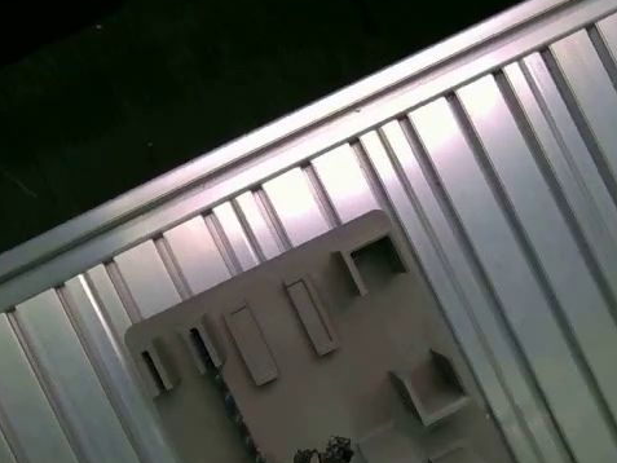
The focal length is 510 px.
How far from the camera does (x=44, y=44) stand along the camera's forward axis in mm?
1170

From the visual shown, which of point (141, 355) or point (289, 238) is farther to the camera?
point (289, 238)

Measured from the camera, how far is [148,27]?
1190 mm

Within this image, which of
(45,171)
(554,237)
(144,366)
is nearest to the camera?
(144,366)

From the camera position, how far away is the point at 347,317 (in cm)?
36.5

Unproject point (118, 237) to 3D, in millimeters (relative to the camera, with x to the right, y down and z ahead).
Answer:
(-137, 4, 365)

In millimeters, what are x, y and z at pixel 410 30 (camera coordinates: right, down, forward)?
(237, -467, 1225)

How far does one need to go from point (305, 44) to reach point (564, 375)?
3.298ft

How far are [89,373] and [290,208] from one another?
187 millimetres

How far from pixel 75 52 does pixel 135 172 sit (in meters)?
0.314

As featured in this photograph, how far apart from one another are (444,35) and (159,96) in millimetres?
676

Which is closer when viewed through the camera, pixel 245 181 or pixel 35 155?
pixel 245 181

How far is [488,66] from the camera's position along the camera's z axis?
1.284ft

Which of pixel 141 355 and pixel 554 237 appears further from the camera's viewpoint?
pixel 554 237

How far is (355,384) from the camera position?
362 mm

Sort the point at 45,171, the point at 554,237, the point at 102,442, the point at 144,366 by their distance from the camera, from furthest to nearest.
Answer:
the point at 45,171, the point at 554,237, the point at 102,442, the point at 144,366

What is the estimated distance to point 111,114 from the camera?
1168 mm

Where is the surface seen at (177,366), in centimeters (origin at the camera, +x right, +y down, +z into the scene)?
(-9.2, 9.5, 35.4)

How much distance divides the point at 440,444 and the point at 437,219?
0.163 metres

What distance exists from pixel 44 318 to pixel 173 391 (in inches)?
4.23

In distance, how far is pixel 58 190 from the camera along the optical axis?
114.7 cm

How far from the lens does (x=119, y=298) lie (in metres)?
0.362

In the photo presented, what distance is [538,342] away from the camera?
14.98 inches
